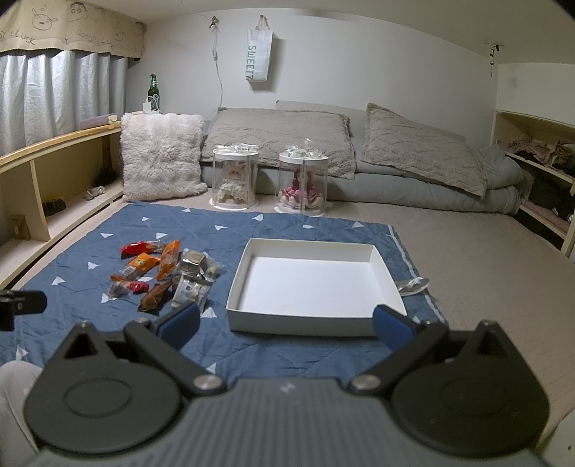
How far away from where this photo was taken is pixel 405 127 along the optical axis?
1.18 metres

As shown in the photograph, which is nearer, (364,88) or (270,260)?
(270,260)

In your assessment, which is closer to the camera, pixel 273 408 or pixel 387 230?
pixel 273 408

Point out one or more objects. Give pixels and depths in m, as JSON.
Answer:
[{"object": "white box", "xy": [390, 289], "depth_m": 0.517}]

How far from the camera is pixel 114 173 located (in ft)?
3.50

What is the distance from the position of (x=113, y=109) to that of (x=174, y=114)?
0.55 metres

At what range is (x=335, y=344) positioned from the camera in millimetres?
427

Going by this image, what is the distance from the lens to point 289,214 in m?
0.88

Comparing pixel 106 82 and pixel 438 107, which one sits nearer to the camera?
pixel 106 82

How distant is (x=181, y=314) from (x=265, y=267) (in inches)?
20.52

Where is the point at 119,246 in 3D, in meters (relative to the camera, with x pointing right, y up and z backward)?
(-0.460, -0.006, -0.623)

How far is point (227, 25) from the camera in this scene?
1066 mm

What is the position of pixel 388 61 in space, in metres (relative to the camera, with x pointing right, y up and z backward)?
(0.549, 1.003, -1.143)

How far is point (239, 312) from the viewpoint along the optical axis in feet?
1.39

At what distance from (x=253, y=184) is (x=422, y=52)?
4.084ft

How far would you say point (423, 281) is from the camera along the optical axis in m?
0.56

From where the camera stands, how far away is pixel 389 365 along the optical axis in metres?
0.06

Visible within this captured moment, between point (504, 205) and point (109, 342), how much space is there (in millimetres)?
1623
